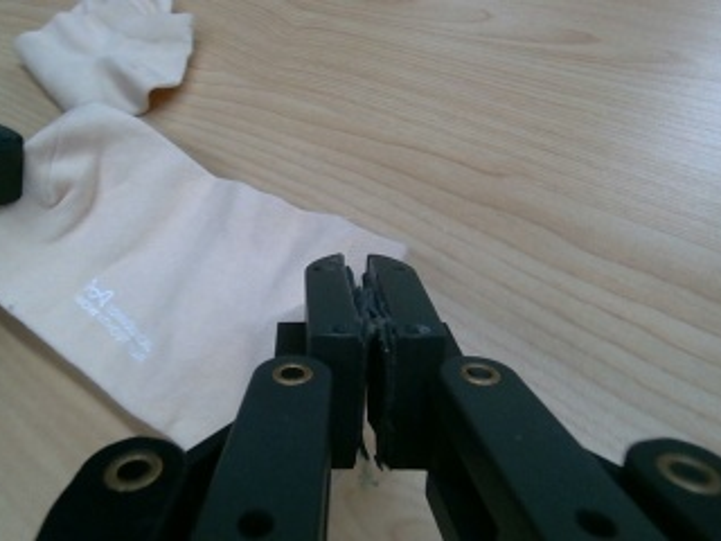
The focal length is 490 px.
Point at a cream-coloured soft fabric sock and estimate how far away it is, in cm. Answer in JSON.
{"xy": [143, 258], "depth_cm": 17.3}
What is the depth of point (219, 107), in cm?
23.6
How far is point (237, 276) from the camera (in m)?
0.163
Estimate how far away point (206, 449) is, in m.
0.064
